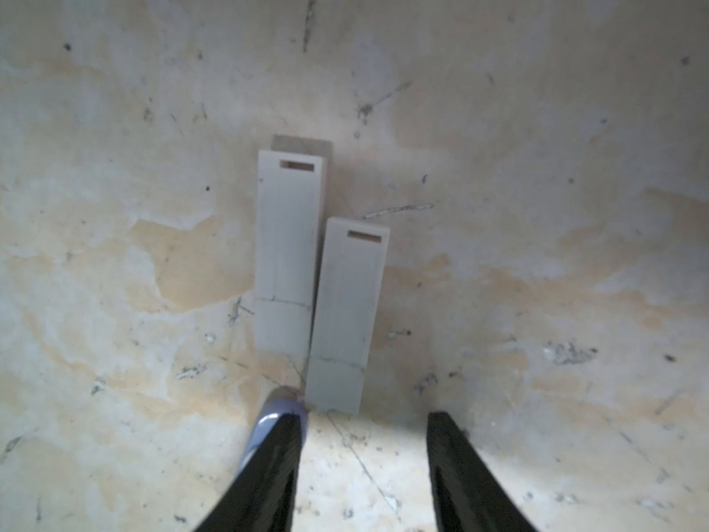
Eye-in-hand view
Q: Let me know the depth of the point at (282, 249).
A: 8.7 centimeters.
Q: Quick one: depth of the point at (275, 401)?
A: 10.2 centimeters.
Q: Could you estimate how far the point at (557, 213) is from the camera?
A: 8.2 centimeters.
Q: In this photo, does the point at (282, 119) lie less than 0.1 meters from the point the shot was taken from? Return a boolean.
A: True
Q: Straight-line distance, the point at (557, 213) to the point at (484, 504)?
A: 6.8 centimeters.
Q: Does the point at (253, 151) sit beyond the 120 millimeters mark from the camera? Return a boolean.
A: False
